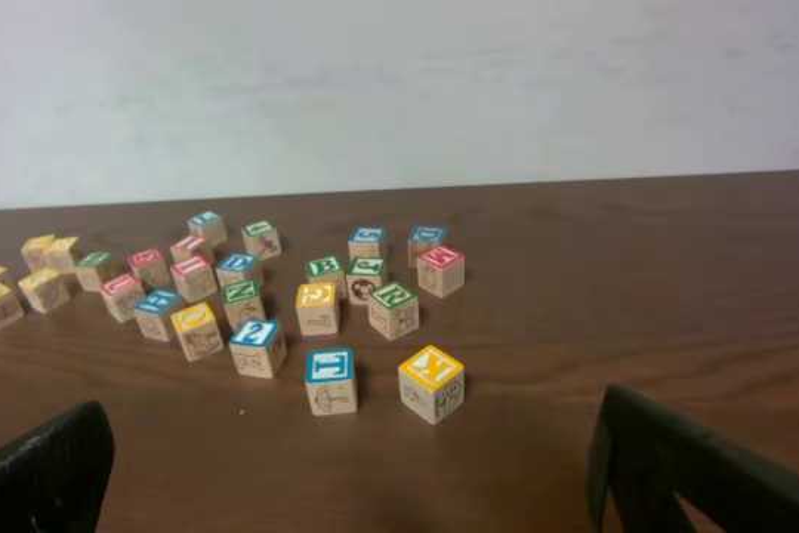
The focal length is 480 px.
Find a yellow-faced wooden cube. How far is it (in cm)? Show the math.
Location: (194, 320)
Opposite edges: (188, 309), (207, 354)
Apparent size = sqrt((207 - 188)^2 + (354 - 309)^2) = 49 px
True size: about 3.8 cm
Distance = focal length * true size / apparent size = 480 * 3.8 / 49 = 37.2 cm
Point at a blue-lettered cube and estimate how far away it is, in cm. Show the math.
Location: (256, 342)
Opposite edges: (258, 320), (258, 376)
Apparent size = 376 - 320 = 56 px
True size: about 4.1 cm
Distance = focal length * true size / apparent size = 480 * 4.1 / 56 = 35.1 cm
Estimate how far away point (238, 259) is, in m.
0.444
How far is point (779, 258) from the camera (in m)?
0.397
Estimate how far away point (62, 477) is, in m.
0.077
